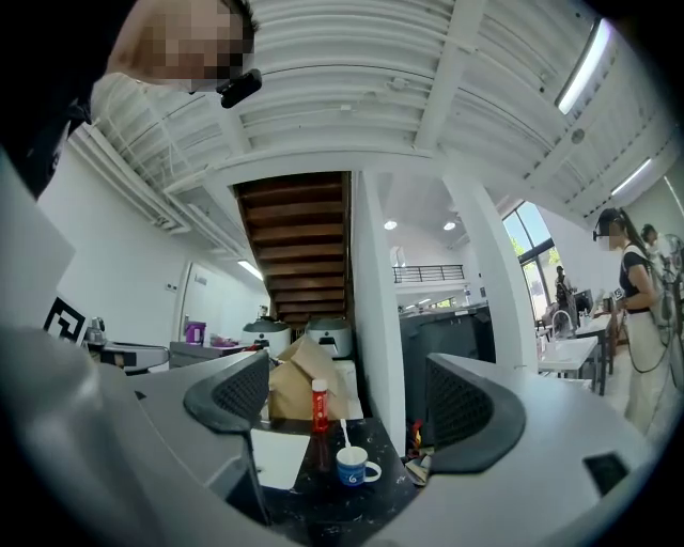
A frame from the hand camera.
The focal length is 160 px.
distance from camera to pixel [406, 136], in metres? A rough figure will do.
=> roughly 1.21 metres
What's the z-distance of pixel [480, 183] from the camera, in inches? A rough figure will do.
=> roughly 42 inches
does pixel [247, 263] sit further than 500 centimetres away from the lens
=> no
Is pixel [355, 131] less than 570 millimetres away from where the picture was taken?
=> no
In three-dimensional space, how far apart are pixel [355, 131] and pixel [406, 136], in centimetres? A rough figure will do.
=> roughly 50 centimetres
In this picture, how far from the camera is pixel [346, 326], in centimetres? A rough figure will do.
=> roughly 172 centimetres
